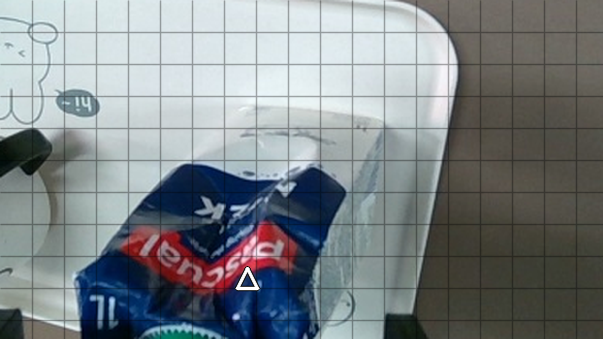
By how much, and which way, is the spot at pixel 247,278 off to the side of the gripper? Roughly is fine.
Right: 1 cm

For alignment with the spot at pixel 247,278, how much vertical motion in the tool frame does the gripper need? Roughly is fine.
Up: 2 cm

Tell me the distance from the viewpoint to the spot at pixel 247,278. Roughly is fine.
15 cm

